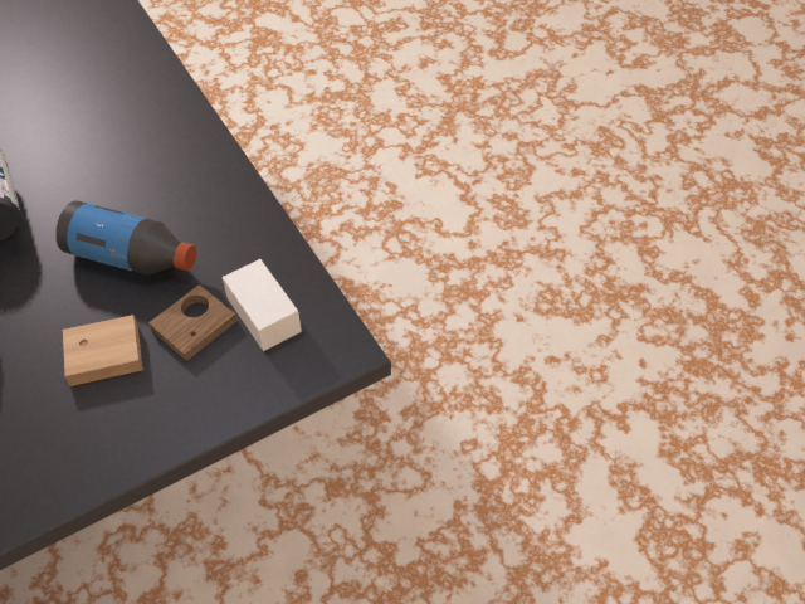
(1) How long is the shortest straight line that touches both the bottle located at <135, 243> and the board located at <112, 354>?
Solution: about 2.2 inches
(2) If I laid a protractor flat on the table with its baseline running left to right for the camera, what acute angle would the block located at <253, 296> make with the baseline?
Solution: about 57°
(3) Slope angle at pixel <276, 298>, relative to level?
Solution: about 0°
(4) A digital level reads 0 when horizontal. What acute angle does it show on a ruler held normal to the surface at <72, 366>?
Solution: about 89°
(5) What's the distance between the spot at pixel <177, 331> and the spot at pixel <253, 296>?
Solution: about 3.6 inches
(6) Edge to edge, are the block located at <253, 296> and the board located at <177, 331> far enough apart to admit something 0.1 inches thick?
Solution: yes
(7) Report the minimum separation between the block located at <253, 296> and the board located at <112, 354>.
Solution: about 4.1 inches
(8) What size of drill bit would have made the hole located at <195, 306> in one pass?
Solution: about 1.2 inches
